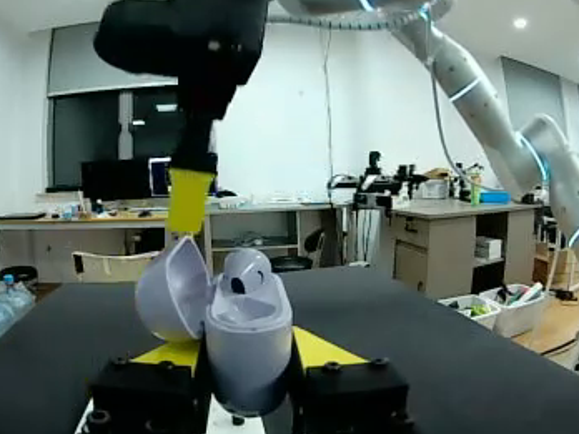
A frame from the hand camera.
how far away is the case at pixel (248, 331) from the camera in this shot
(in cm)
9.1 centimetres
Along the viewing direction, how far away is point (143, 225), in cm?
206.4 centimetres
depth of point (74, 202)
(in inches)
99.0 inches
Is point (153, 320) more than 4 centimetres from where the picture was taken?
yes
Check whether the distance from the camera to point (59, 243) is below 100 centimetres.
no
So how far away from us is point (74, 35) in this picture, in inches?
95.9 inches
